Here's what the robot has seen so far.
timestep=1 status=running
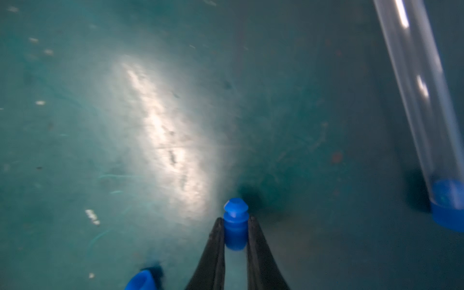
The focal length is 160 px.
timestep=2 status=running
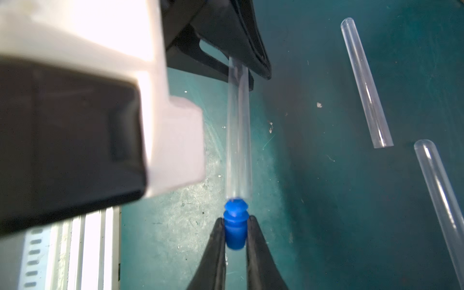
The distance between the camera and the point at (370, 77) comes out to 0.19 m.
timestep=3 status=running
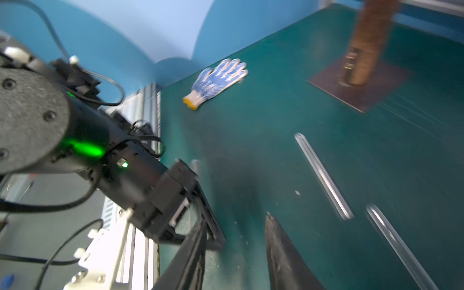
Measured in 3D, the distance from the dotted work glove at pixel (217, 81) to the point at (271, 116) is 0.23 m.
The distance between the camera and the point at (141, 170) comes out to 0.17 m.
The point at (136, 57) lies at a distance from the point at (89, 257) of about 0.57 m.
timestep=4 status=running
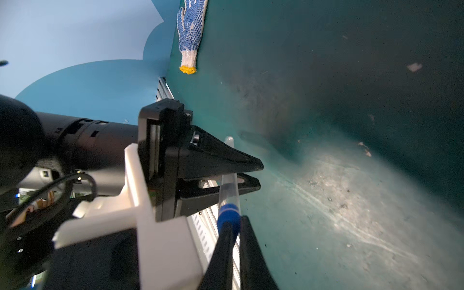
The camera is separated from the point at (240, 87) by 0.25 m.
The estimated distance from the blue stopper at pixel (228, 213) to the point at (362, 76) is 0.14 m.
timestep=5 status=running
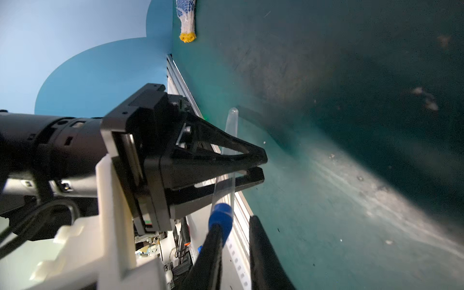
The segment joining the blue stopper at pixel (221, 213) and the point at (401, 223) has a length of 0.10 m.
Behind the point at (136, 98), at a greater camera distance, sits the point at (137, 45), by 0.37 m.
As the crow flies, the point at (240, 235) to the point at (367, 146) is 0.22 m.
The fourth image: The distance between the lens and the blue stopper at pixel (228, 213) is 0.10 m.
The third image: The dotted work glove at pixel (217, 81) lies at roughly 0.52 m from the camera.
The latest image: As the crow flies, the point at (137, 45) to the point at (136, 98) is 0.48 m.
